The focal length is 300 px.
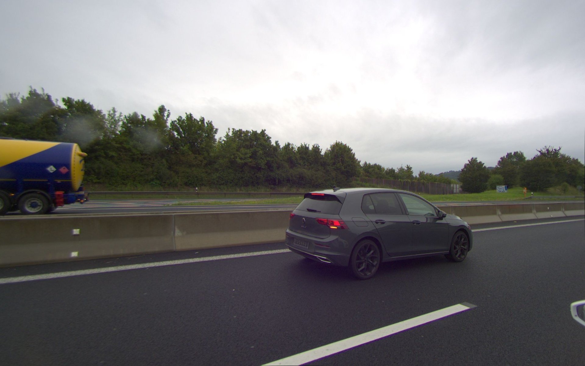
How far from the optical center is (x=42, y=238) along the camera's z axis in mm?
5572

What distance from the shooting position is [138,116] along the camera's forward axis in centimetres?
4087

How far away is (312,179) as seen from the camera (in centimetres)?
6034

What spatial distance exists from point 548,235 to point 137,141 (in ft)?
141

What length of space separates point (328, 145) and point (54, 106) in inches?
1920

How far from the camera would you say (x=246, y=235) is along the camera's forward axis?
7.54 m

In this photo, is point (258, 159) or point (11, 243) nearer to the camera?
point (11, 243)

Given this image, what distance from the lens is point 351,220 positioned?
4.76 meters

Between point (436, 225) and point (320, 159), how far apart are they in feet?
193

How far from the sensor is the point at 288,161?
60.0m

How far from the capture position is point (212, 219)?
285 inches

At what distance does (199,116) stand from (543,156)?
221ft

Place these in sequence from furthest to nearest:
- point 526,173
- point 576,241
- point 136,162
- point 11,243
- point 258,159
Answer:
point 526,173, point 258,159, point 136,162, point 576,241, point 11,243

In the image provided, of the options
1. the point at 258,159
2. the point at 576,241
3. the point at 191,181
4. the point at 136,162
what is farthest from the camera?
the point at 258,159

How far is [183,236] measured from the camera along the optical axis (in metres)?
6.82

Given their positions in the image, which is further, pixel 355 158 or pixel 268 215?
pixel 355 158

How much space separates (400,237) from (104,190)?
648 inches

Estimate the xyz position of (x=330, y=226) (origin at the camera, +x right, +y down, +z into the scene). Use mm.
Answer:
(542, 597, 4550)

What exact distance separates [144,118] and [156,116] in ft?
5.83

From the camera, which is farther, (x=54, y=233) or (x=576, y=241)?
(x=576, y=241)

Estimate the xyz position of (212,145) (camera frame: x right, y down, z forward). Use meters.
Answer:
(-13.62, -6.35, 49.88)

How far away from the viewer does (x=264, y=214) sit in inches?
189

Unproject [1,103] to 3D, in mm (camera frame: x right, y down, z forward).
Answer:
(-33789, -9005, 34632)
